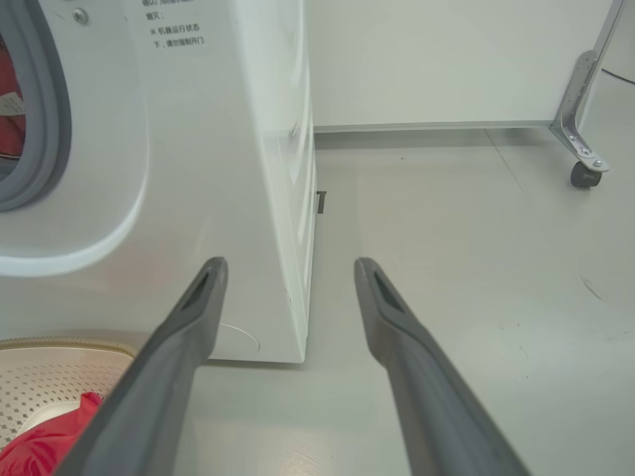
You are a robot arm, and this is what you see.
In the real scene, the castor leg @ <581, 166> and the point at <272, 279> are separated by 760 millimetres, point to point.
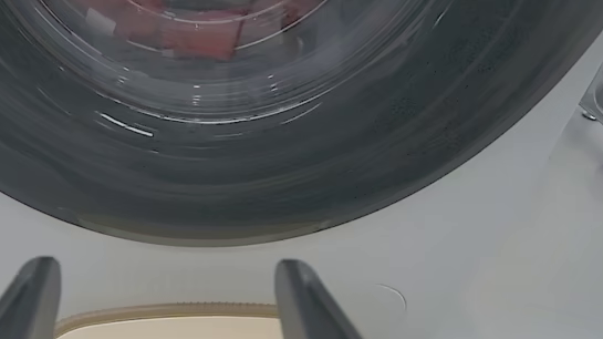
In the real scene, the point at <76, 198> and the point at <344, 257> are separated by 249 millimetres, point to point.
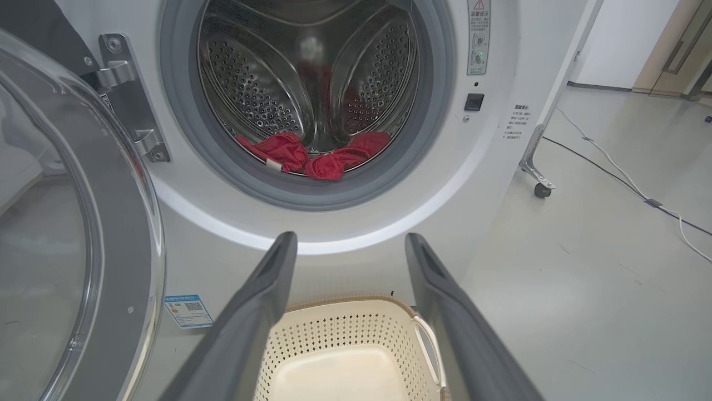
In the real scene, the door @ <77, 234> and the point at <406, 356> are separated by 475 millimetres, point to point.
